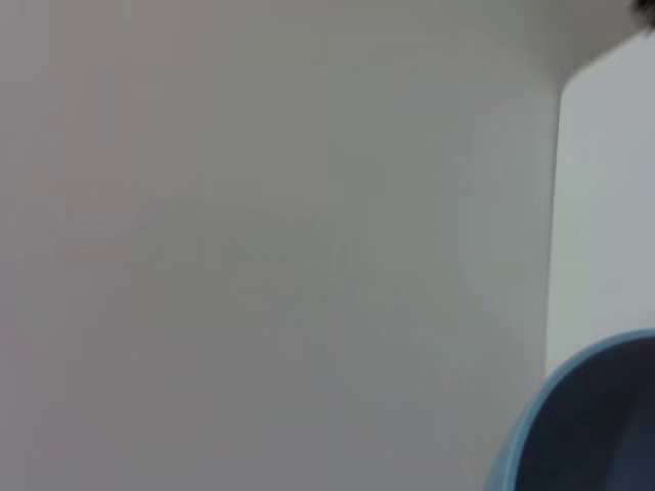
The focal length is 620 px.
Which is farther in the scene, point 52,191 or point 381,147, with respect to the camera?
point 381,147

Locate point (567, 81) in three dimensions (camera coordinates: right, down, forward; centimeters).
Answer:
(28.0, -19.0, 71.5)

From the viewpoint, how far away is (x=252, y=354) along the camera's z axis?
14.88 inches

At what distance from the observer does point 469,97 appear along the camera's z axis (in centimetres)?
59.5

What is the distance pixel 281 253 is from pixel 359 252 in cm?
6.8

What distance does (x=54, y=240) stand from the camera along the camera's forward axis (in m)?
0.333

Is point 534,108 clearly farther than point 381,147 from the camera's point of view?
Yes

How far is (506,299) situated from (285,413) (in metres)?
0.244

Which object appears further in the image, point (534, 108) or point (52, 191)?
point (534, 108)

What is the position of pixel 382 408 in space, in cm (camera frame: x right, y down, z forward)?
(4.1, 10.8, 42.1)

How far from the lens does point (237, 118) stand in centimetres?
42.2

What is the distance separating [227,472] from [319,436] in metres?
0.065

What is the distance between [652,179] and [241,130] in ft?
1.166

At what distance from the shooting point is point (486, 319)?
51.1cm

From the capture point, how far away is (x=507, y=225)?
1.873 feet

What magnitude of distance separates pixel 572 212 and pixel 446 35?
20.7 centimetres

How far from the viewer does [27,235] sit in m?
0.326

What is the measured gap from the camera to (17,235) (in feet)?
1.062

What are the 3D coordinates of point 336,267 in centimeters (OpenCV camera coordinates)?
(1.1, 1.4, 43.7)

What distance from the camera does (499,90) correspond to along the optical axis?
0.631 meters

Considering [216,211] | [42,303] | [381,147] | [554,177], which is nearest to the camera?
[42,303]

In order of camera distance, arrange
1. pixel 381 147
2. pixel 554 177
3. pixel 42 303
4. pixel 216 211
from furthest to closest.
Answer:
pixel 554 177, pixel 381 147, pixel 216 211, pixel 42 303
